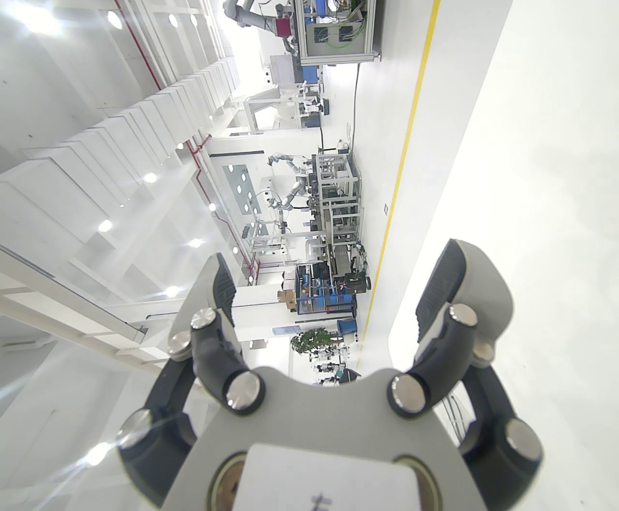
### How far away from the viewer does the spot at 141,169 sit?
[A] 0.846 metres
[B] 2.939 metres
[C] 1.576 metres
B

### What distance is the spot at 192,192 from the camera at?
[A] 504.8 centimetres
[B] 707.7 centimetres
A

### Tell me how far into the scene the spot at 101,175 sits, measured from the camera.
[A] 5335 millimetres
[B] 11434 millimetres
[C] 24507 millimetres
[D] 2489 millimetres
D

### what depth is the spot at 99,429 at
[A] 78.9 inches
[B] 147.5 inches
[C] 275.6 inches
B

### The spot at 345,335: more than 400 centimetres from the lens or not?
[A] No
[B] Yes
B

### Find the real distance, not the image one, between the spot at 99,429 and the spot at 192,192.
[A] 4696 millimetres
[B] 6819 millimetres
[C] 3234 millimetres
A

